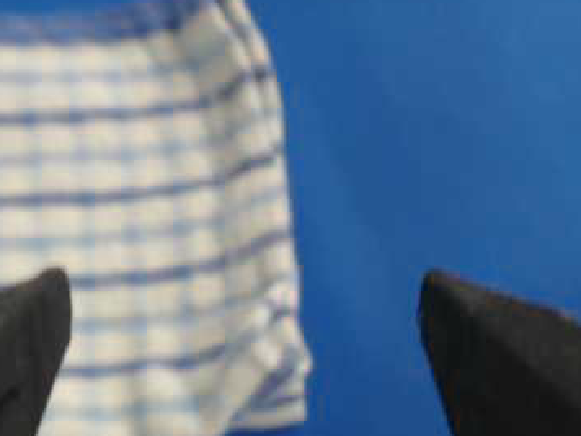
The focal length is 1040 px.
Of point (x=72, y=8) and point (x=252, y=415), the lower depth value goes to point (x=252, y=415).
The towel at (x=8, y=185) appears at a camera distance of 29.6 cm.
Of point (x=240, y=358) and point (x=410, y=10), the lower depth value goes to point (x=240, y=358).
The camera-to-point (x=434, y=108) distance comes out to 32.8 cm.
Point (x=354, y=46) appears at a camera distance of 33.6 cm.
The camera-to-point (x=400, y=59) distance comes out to 33.5 cm.
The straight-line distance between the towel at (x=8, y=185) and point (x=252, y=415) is 9.6 cm.
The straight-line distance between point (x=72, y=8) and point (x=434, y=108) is 12.0 cm.
